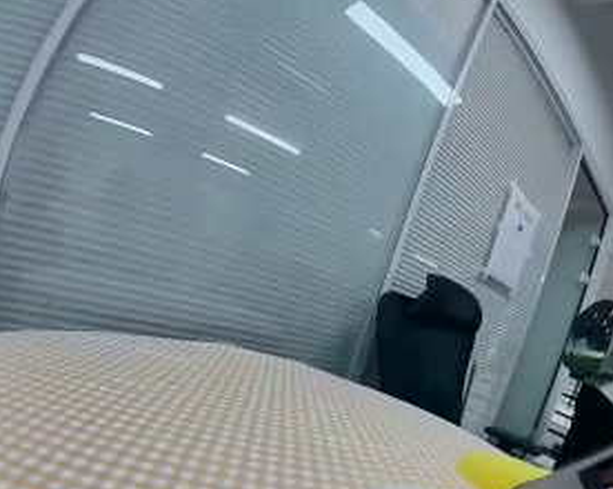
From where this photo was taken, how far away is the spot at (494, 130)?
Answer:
1.36 m
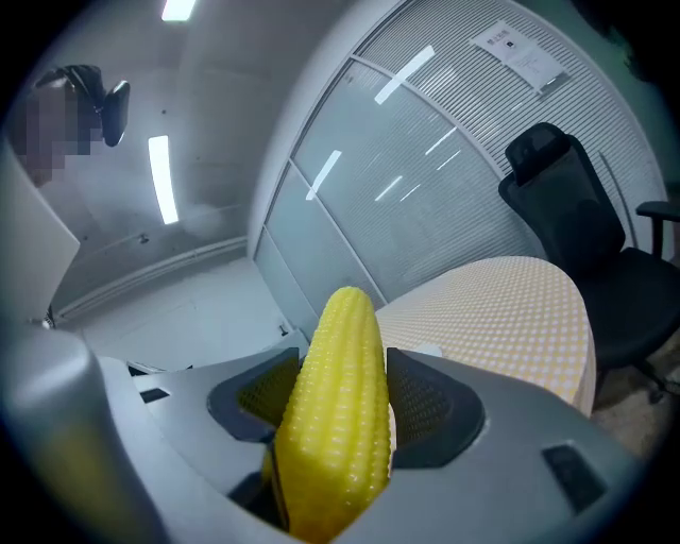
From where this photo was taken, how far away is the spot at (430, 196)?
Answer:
0.81 m
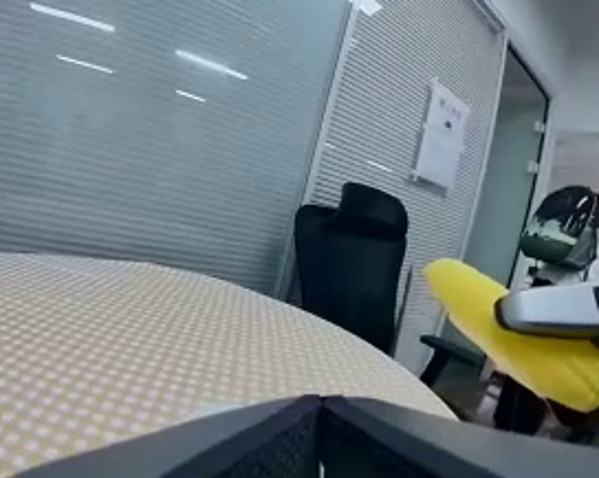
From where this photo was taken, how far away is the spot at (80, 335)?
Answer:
0.42 m
